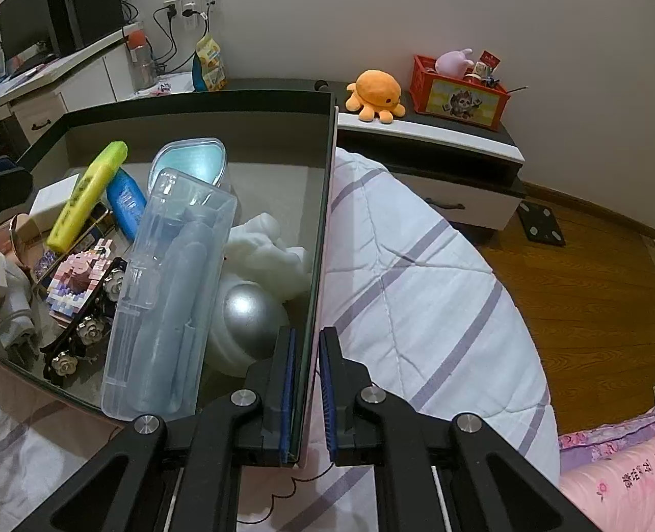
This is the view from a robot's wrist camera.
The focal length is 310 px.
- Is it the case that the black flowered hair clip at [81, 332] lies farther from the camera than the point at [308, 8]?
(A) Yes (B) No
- B
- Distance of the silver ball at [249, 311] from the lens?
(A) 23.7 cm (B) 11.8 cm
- B
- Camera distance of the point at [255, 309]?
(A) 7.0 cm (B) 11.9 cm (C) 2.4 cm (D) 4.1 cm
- B
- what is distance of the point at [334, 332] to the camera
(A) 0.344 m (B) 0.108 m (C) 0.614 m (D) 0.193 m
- B
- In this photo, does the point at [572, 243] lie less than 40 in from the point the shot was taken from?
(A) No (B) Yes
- A
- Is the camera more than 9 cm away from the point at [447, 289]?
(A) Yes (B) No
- A
